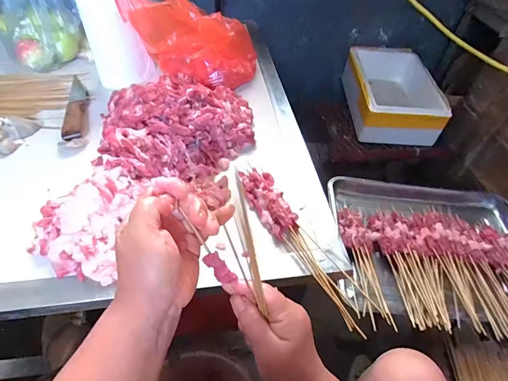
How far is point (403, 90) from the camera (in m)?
0.977
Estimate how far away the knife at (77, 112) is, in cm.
65.1
